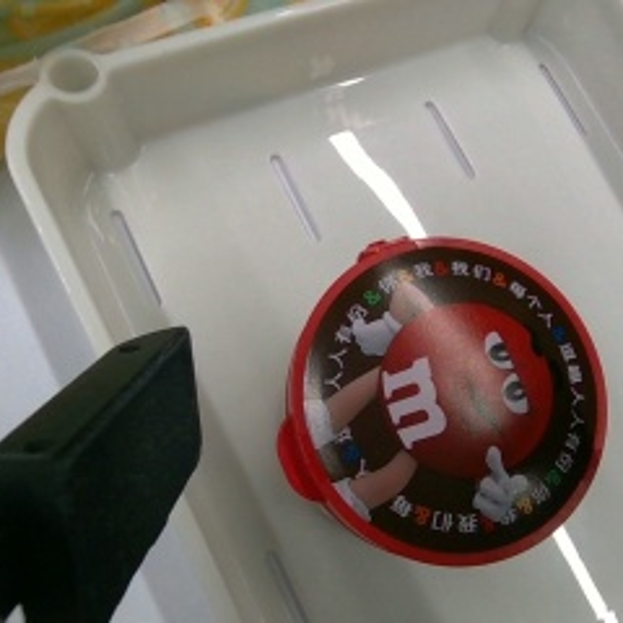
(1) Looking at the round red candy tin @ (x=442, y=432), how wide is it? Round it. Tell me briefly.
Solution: 6cm or so.
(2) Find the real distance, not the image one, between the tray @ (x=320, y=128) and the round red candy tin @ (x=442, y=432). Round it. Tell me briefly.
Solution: 14cm or so.
